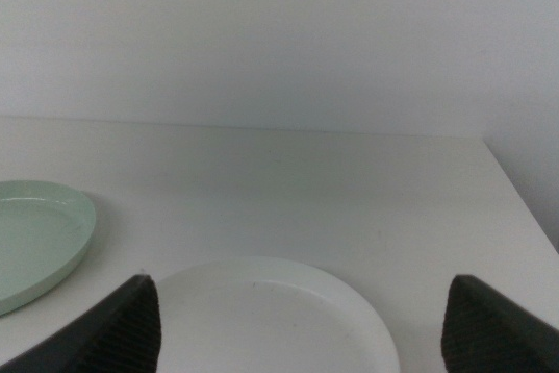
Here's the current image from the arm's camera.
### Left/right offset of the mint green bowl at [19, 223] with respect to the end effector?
24.0 centimetres to the left

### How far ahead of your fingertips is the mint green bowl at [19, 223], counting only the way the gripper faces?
28.8 centimetres

